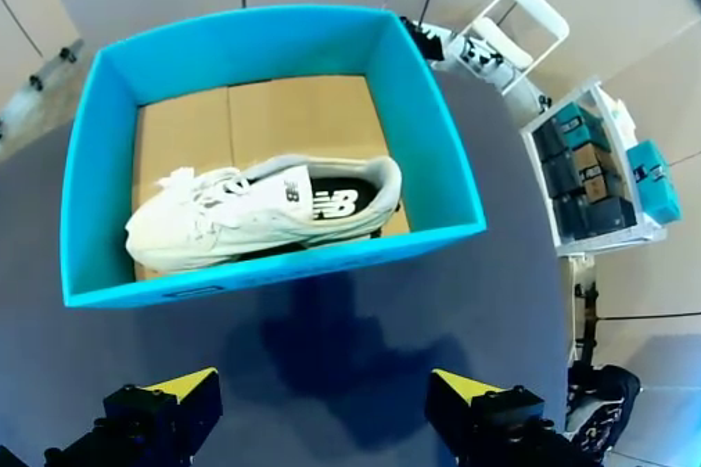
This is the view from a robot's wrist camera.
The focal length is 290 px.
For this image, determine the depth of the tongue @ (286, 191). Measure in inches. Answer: Along the camera's viewing axis, the tongue @ (286, 191) is 9.6 in out.
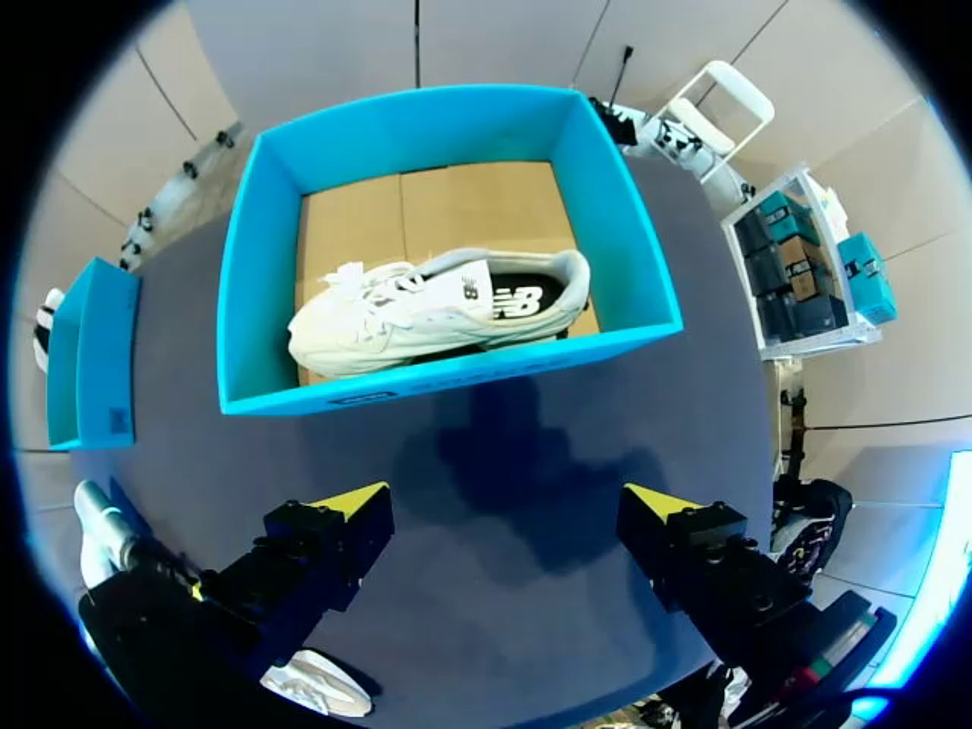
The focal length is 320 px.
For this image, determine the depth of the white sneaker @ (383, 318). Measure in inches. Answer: Along the camera's viewing axis, the white sneaker @ (383, 318) is 9.4 in out.
